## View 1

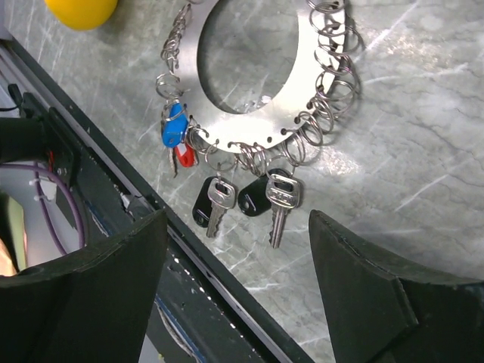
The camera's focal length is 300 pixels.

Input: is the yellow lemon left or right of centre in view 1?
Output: left
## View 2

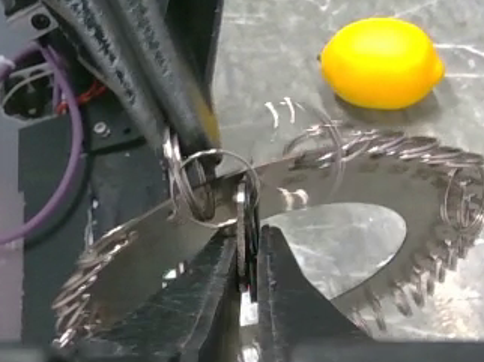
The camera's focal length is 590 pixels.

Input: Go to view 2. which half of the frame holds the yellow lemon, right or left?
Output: right
